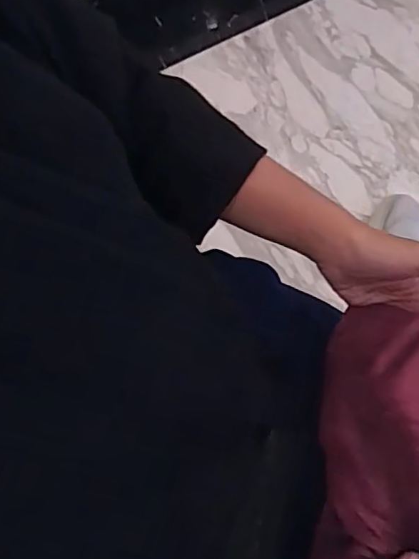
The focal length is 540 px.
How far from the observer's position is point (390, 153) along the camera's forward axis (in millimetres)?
1175

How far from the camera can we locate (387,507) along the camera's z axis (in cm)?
35.6

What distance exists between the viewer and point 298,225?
447 mm

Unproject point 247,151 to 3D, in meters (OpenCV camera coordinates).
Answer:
(0.034, -0.104, 0.460)

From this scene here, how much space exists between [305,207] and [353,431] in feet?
0.598

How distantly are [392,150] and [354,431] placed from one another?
3.079 ft

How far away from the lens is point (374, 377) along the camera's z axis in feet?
1.196

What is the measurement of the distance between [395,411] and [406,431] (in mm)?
15

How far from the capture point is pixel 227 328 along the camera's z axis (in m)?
0.405

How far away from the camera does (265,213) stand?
1.498 feet

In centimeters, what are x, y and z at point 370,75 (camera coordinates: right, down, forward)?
(37.7, -46.4, 124.8)

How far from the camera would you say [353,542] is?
36.5 centimetres

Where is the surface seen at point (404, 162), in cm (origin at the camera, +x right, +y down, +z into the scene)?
(43.2, -25.4, 116.6)

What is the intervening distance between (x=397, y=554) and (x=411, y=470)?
68 mm

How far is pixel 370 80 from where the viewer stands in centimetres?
124.3

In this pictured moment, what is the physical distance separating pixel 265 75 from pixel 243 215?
88.5cm

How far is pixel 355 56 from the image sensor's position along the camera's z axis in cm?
126.7

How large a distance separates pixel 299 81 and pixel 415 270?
94.2 centimetres
